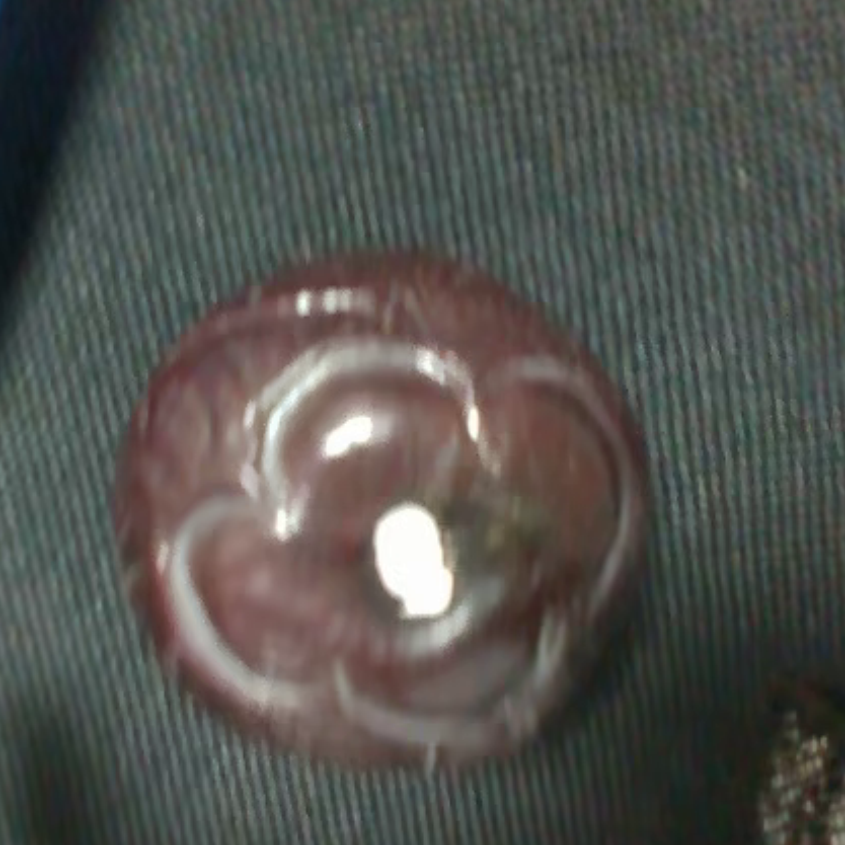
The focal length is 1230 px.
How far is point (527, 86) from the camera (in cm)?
15.5
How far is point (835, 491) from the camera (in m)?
0.166
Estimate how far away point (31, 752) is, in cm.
17.4
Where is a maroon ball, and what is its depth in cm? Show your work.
Pixel: (381, 483)
Opposite edges: (166, 360), (588, 661)
Size in pixels = sqrt((588 - 166)^2 + (661 - 360)^2) = 518 px
Real size ≈ 5.3 cm
Distance from the camera = focal length * real size / size in pixels = 1230 * 5.3 / 518 = 12.6 cm
